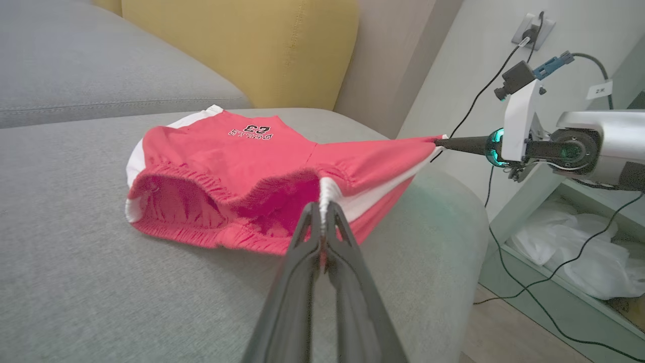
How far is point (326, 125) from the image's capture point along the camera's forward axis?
512 millimetres

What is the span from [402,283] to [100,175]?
29.9 cm

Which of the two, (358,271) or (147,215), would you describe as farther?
(147,215)

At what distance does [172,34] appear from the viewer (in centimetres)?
88.8

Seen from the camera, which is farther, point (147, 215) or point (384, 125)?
point (384, 125)

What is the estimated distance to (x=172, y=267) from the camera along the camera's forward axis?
170 mm

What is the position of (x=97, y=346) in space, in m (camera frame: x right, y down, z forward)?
(-0.122, 0.083, 0.125)

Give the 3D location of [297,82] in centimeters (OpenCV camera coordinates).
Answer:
(-7.4, -30.9, 68.8)

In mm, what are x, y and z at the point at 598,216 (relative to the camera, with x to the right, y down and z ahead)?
(921, 78, 779)

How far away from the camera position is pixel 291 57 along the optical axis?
640 millimetres

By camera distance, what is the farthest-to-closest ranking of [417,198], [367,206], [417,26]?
1. [417,26]
2. [417,198]
3. [367,206]

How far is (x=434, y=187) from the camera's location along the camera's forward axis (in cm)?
43.9

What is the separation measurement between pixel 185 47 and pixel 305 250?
1.063 m

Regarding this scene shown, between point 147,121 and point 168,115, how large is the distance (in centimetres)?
4.4

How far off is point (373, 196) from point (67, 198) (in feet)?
0.777

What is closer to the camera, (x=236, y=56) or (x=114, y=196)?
(x=114, y=196)

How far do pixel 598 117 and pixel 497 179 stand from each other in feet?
2.577

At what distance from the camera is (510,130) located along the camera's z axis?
26.5 centimetres

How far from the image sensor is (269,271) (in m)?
0.194

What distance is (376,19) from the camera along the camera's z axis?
0.753 meters

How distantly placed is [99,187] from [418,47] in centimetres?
84.2

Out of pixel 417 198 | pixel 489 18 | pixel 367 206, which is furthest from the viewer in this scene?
pixel 489 18

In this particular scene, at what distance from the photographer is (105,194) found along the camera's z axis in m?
0.199
